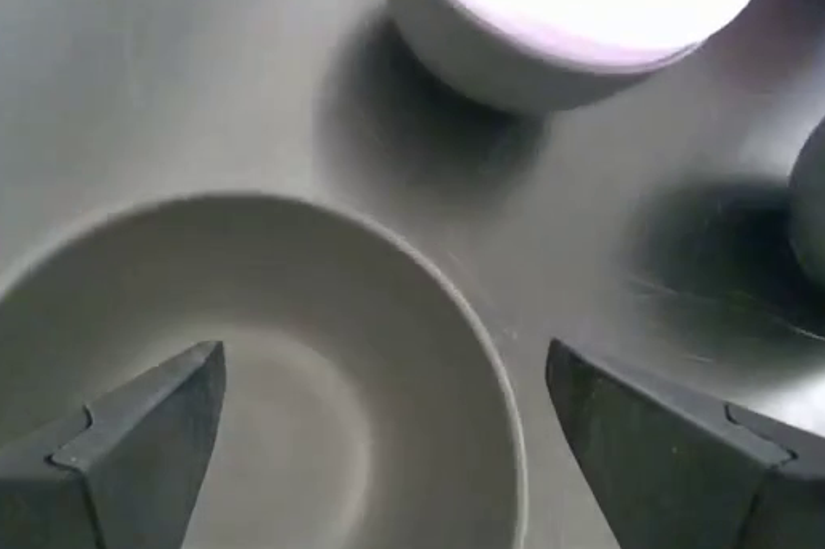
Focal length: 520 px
Is the gripper currently to the right of the white bowl at (535, 47), so that it must move left? Answer in JSON.
Answer:
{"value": false}
how far till the fingertips are even with the white bowl at (535, 47)
[meters] Answer in JSON.
Answer:
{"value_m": 0.106}
Looking through the gripper camera, what's the vertical distance between the gripper's aim line and the white bowl at (535, 47)? [meters] Answer in JSON. Positive means up.
Answer:
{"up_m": 0.069}
